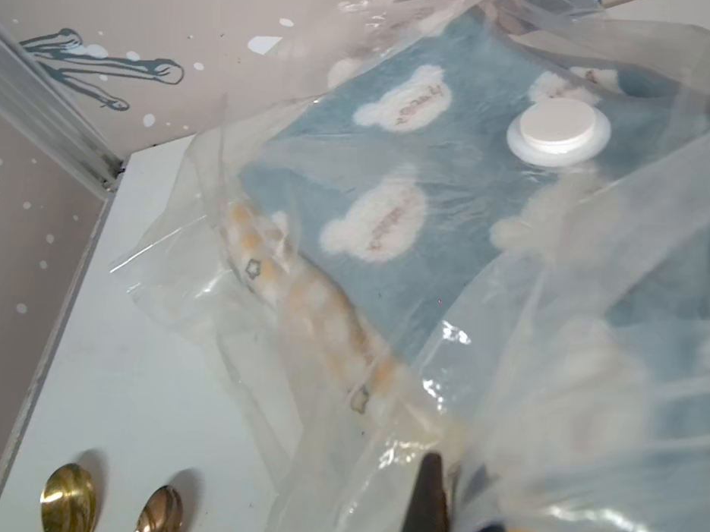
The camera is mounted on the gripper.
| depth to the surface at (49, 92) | 0.62 metres |
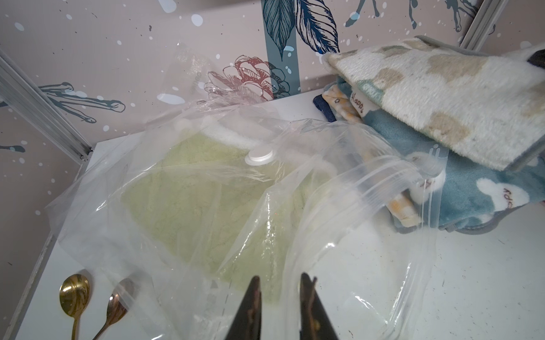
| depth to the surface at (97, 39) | 0.44 metres |
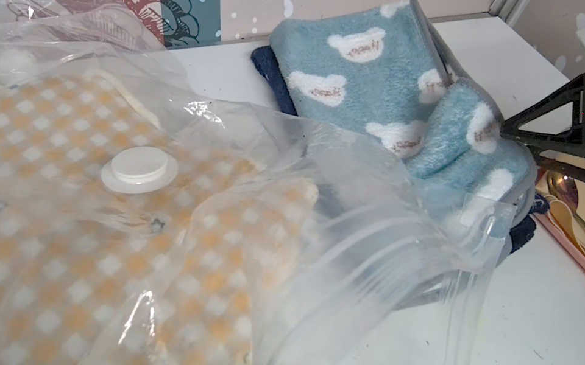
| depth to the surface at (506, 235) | 0.40 metres |
